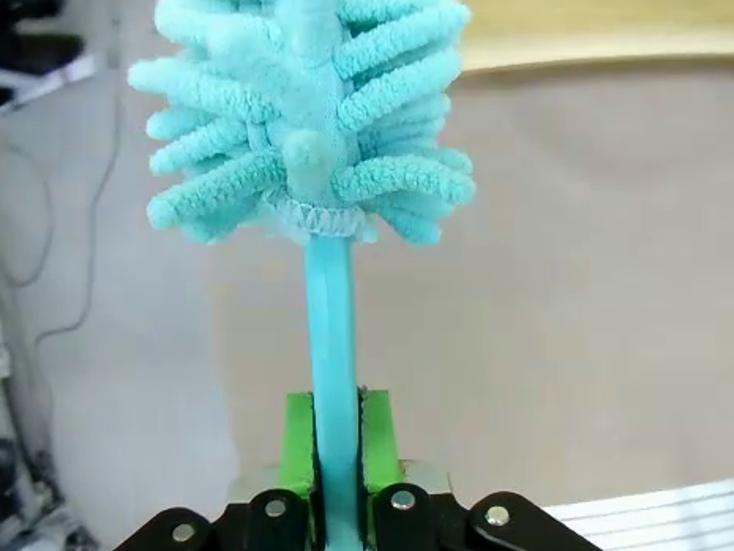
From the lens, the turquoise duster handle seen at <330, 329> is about 11.6 centimeters away.
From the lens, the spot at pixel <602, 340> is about 51.0 centimeters away.
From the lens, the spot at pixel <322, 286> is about 11.4 centimeters away.
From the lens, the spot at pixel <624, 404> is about 51.4 centimeters away.
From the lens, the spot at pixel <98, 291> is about 157.1 centimeters away.
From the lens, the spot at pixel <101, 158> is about 151.4 centimeters away.
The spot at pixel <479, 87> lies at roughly 49.8 centimeters from the camera.
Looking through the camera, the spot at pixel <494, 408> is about 53.6 centimeters away.
